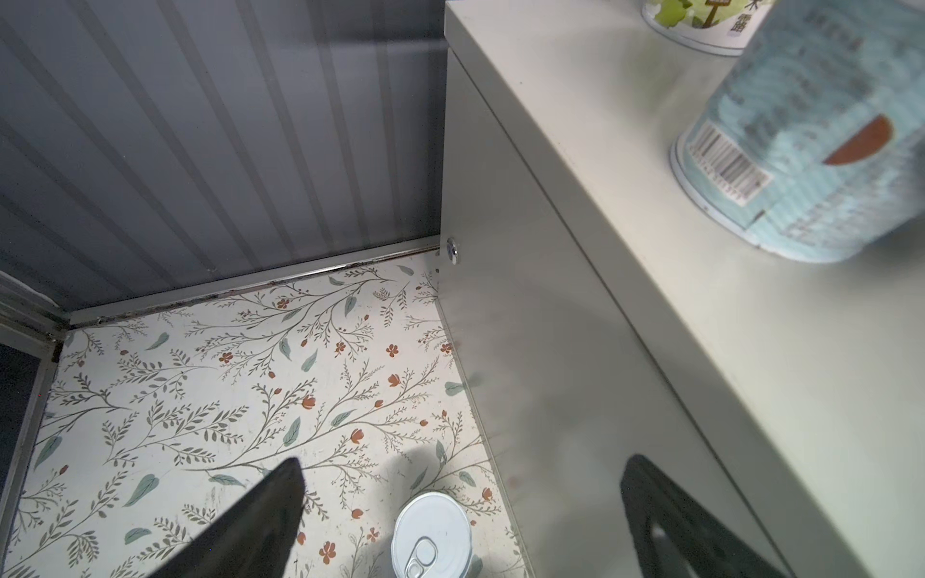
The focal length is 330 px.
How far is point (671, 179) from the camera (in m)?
0.129
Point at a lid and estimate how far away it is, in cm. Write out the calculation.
Position in the image: (431, 538)
Endpoints: (393, 535), (471, 535)
Span in pixels = 471 - 393 = 78 px
Real span ≈ 7.2 cm
Distance from the camera = focal length * real span / span in pixels = 330 * 7.2 / 78 = 30.5 cm
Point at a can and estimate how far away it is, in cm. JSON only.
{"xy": [798, 161], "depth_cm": 9.2}
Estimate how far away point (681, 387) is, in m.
0.100
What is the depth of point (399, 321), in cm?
47.4
